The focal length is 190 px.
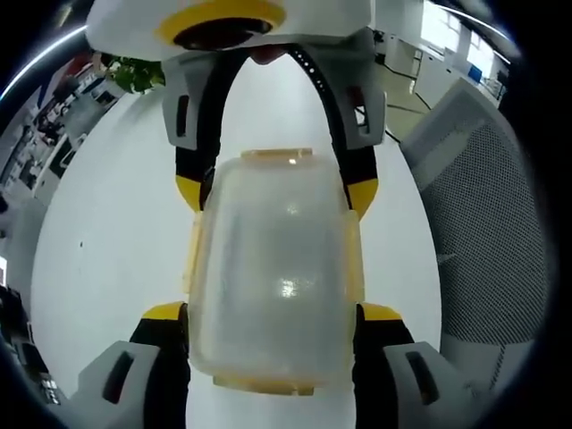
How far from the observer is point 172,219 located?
226 millimetres

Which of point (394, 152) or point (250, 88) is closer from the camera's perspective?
point (394, 152)

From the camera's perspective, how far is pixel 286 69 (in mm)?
419

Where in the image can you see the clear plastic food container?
(273, 273)

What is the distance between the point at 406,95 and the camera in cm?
178.9

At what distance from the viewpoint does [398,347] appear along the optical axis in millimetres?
52

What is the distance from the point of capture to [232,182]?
19.1 centimetres

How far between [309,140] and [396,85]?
3.004 m

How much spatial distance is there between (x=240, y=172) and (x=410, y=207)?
0.211 metres

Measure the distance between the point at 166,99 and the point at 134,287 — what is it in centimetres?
23.3

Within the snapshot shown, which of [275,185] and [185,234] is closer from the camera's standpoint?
[275,185]

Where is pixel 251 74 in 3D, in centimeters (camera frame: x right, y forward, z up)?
(-8.0, 41.9, 39.6)

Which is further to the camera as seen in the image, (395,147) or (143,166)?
(143,166)

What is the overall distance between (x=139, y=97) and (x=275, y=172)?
34.12 inches

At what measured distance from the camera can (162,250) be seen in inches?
8.12

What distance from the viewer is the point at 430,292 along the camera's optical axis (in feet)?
0.494

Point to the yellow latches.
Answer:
(190,255)

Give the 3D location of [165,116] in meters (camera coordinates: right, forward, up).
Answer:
(-0.071, 0.091, 0.062)

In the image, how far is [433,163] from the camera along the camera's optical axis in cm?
20.4
